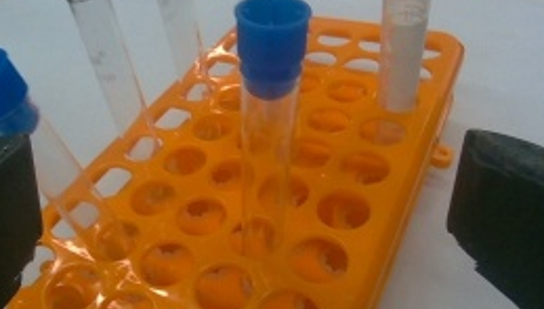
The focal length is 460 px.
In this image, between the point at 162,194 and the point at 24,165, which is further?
the point at 162,194

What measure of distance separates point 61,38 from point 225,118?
10.05 inches

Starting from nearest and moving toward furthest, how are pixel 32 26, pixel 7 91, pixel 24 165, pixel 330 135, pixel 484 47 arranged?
pixel 24 165
pixel 7 91
pixel 330 135
pixel 484 47
pixel 32 26

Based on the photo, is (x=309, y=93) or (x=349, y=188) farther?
(x=309, y=93)

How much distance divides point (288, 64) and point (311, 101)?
107mm

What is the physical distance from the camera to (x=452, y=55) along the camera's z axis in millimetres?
229

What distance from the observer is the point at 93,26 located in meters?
0.156

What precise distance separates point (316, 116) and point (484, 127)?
0.366 ft

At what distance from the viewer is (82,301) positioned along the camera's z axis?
14.4 centimetres

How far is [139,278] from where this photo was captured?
145mm

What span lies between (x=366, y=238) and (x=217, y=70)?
12.6 cm

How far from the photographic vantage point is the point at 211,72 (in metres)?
0.235

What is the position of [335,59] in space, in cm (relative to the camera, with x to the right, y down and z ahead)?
(3.1, -4.8, 23.6)

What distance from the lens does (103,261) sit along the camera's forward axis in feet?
0.493

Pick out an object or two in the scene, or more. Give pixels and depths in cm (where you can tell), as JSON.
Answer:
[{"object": "orange rack", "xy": [293, 251], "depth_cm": 15.1}, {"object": "blue-capped tube", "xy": [269, 114]}]

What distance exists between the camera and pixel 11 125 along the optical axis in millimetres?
105

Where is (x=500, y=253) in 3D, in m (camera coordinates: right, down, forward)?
(0.041, 0.018, 0.089)

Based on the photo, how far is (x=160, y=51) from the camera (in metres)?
0.351
